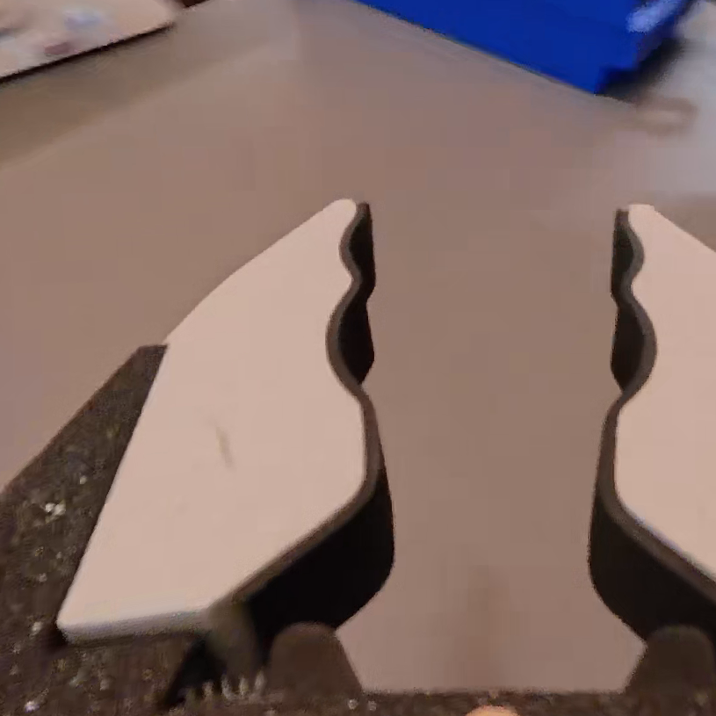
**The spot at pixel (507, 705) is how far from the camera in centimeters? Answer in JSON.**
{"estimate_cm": 5}

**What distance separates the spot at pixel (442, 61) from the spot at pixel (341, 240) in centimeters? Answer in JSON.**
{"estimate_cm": 40}

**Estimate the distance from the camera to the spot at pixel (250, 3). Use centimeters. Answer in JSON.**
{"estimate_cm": 51}

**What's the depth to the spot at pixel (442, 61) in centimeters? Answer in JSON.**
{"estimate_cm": 46}

